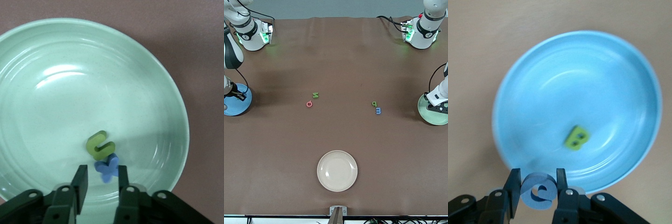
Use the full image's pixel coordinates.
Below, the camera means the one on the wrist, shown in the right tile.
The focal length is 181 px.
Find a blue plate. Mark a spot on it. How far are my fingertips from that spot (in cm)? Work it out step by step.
Where the fingertips would meet: pixel (538, 178), depth ≈ 16.4 cm
Blue plate: pixel (539, 74), depth ≈ 20.8 cm
Forward = object depth − fingertip depth = 20.8 − 16.4 = 4.4 cm
Right of the fingertips ≈ -0.1 cm
Down from the fingertips ≈ -10.3 cm
Distance = √(forward² + right² + down²) = √(4.4² + (-0.1)² + (-10.3)²) = 11.2 cm
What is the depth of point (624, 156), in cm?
24.2
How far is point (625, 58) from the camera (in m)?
0.206
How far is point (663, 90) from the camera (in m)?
0.241
